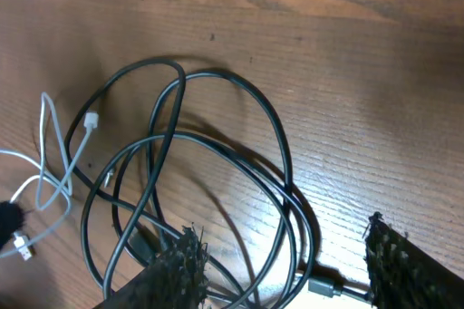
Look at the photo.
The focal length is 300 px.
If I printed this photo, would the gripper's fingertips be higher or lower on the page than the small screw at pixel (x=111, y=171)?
In the photo, the gripper's fingertips appear lower than the small screw at pixel (x=111, y=171).
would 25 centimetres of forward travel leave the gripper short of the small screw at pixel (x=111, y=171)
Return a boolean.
False
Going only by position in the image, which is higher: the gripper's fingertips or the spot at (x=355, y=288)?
The gripper's fingertips are higher in the image.
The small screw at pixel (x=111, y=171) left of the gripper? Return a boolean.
True
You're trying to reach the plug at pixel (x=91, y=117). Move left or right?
left
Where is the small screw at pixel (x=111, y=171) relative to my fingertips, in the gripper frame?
Move 15.1 centimetres to the left, 6.3 centimetres down and 16.1 centimetres forward.
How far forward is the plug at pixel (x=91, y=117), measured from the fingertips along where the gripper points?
Roughly 18.6 centimetres ahead of the tips.
